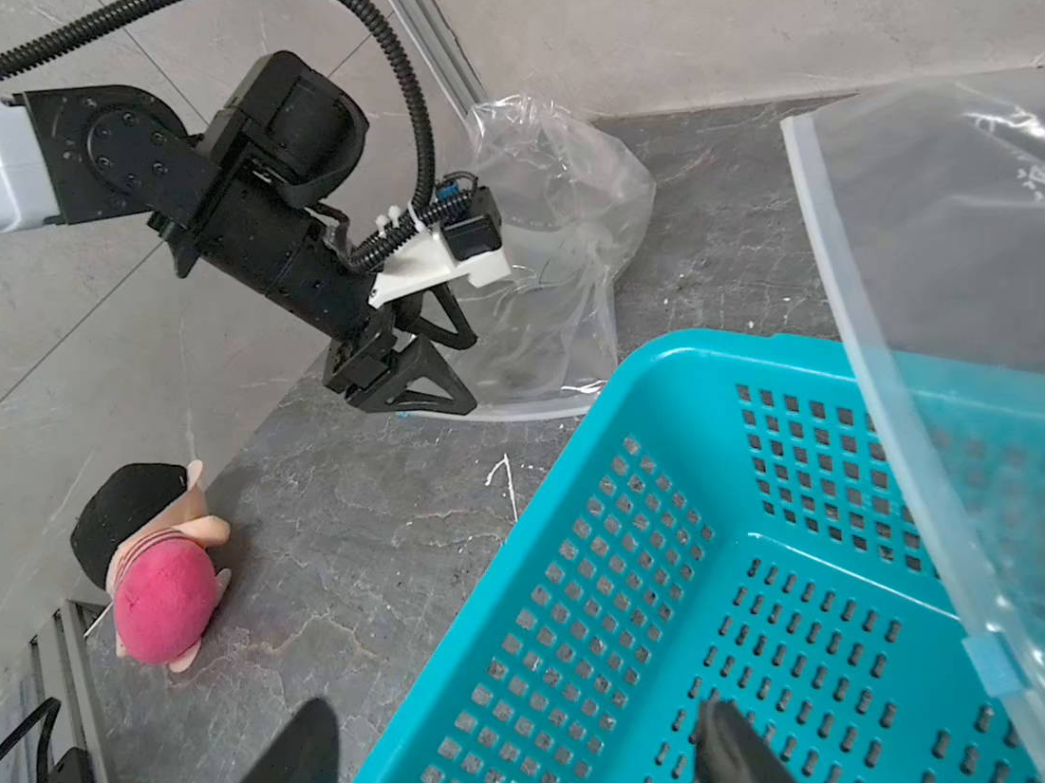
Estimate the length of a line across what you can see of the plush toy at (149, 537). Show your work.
Real size ≈ 17.2 cm
Endpoints: (121, 468), (197, 651)
Apparent size = √((197 - 121)² + (651 - 468)²) = 198 px
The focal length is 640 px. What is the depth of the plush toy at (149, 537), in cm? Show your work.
Distance = focal length × real size / apparent size = 640 × 17.2 / 198 = 55.6 cm
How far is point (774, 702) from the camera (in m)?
0.273
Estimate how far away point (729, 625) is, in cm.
30.5
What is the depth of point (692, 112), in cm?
60.8
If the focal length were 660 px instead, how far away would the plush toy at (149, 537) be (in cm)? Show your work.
Distance = focal length × real size / apparent size = 660 × 17.2 / 198 = 57.3 cm
